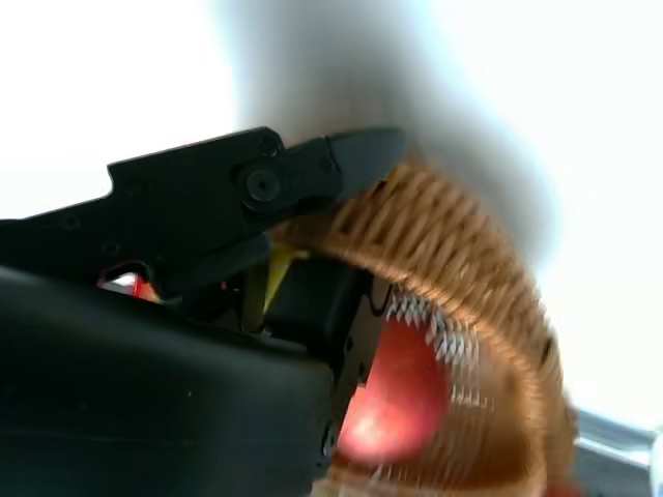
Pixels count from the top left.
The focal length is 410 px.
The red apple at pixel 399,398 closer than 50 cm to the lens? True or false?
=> True.
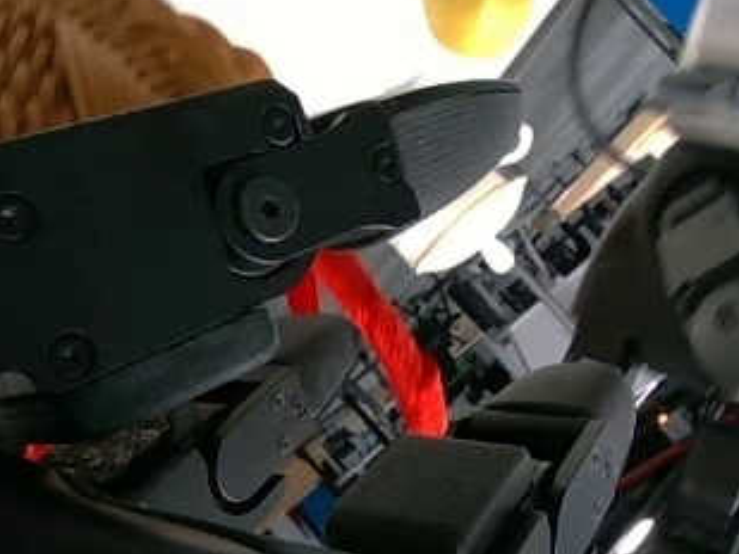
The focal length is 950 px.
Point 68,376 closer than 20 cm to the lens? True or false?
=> True.
